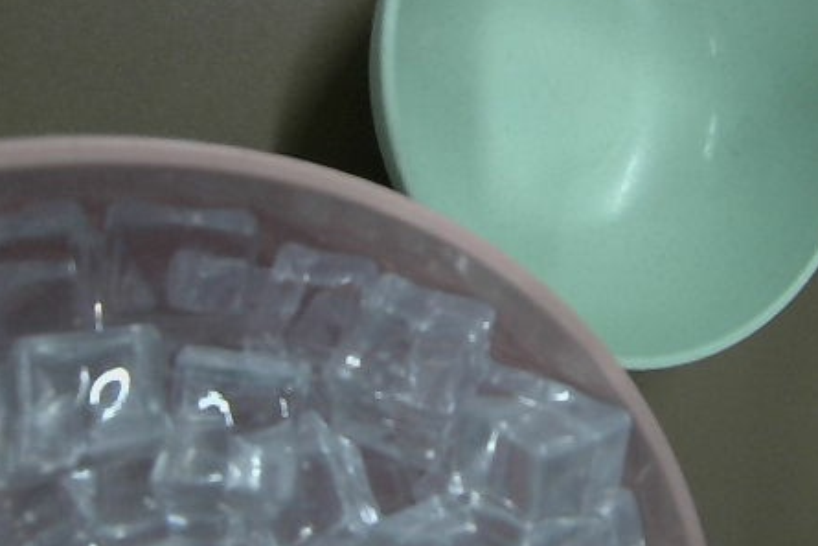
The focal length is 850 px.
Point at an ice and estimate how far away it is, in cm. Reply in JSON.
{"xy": [78, 396], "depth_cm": 13.9}
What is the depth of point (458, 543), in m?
0.15
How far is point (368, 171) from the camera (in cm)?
22.4
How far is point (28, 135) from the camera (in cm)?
19.0
